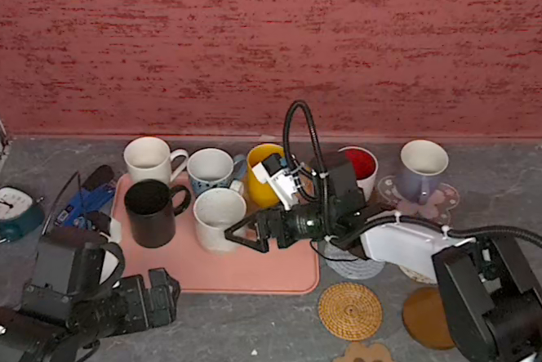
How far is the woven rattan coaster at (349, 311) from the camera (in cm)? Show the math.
Actual size ≈ 10.4 cm
Opposite edges: (328, 332), (370, 290)
Size in pixels = sqrt((370 - 328)^2 + (332 - 290)^2) = 59 px
Focal length ≈ 590 px
Distance from the camera = focal length * actual size / size in pixels = 590 * 10.4 / 59 = 104.0 cm
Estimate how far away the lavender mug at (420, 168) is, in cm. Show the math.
Actual size ≈ 12.2 cm
Opposite edges: (412, 198), (429, 137)
Size in pixels = sqrt((429 - 412)^2 + (198 - 137)^2) = 63 px
Distance from the camera = focal length * actual size / size in pixels = 590 * 12.2 / 63 = 114.3 cm
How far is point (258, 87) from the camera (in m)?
1.160
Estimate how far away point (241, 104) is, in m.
1.202
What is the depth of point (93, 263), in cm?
59.1
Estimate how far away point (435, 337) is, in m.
0.963
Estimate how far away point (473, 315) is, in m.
0.606
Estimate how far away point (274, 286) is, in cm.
101.5
